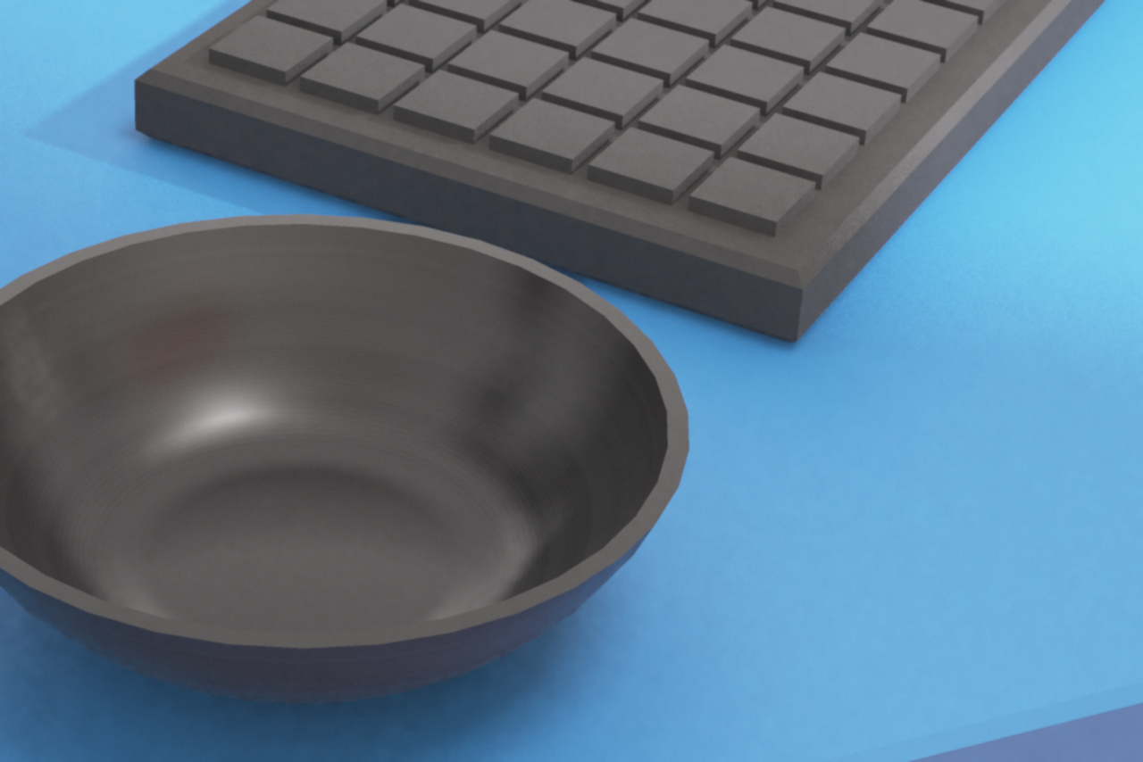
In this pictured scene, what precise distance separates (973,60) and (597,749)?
0.199 metres

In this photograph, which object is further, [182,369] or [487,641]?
[182,369]

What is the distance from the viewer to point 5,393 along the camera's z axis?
17.34 inches

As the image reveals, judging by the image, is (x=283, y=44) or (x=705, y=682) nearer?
(x=705, y=682)

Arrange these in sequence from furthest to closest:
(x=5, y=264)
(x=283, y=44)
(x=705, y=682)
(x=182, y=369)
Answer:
(x=283, y=44), (x=5, y=264), (x=182, y=369), (x=705, y=682)

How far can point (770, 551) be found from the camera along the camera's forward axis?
1.489ft

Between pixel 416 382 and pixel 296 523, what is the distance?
0.033 m

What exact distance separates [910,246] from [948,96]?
0.034 metres

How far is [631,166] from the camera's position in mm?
516

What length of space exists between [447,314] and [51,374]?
0.061 m

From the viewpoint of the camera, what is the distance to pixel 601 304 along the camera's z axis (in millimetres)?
453

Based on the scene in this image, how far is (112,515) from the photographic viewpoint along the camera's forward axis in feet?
1.457

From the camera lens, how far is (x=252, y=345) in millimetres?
467

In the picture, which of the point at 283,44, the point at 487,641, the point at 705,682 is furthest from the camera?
the point at 283,44

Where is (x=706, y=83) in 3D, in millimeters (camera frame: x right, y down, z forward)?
(24, -53, 543)

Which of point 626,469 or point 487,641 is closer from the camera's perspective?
point 487,641

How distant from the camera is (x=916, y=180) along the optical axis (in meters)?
0.534

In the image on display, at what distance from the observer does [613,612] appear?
0.439 meters

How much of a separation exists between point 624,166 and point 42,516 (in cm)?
13.0

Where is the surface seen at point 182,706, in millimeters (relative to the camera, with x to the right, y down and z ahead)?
(-53, 44, 416)

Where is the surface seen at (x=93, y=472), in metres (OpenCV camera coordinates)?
(-0.070, 0.013, 0.447)

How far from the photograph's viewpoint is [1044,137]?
570 mm

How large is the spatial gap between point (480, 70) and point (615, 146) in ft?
0.115
